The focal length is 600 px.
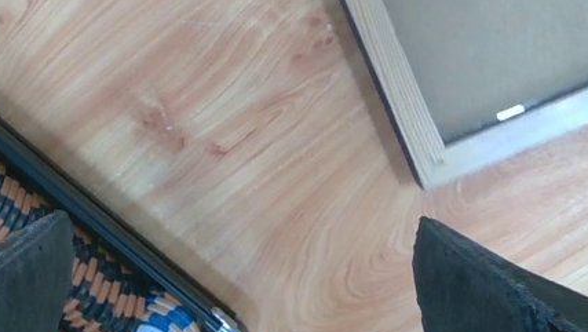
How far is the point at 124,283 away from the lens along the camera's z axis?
266 millimetres

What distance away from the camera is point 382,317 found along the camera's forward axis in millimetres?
299

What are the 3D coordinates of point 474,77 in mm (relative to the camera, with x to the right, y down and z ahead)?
(85, -42, 289)

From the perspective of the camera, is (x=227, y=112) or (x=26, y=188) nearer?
(x=26, y=188)

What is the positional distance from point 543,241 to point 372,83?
0.111 metres

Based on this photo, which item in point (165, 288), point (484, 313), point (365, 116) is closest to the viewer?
point (484, 313)

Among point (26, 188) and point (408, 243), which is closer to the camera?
point (26, 188)

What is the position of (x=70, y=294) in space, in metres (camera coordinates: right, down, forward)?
(-0.101, 0.058, 0.261)

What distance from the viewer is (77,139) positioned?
0.970 feet

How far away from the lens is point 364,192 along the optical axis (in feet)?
0.968

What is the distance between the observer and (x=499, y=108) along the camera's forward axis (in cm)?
28.9

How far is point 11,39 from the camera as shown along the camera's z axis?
29.3 cm

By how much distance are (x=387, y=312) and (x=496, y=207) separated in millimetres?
73

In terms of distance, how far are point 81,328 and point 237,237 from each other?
3.34 inches

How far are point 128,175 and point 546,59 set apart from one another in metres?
0.209

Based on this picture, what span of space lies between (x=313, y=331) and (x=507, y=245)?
103 mm

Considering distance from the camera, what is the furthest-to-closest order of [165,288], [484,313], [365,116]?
1. [365,116]
2. [165,288]
3. [484,313]

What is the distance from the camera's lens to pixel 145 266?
0.861 ft

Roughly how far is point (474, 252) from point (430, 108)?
18.0cm

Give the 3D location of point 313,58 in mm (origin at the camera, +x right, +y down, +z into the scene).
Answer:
(9, -52, 291)

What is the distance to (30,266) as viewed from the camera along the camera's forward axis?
11.5 centimetres

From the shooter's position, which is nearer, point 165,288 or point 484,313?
point 484,313

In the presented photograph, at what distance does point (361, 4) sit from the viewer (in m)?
0.279
